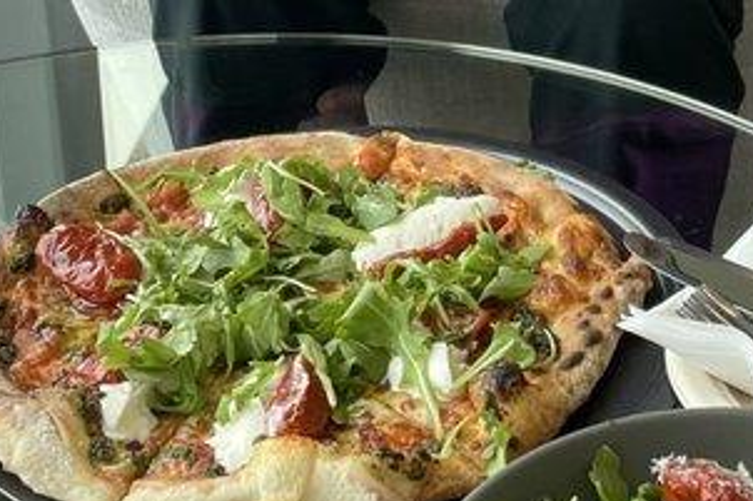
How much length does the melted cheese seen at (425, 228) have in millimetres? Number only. 63
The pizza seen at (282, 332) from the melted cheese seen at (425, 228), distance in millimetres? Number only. 87
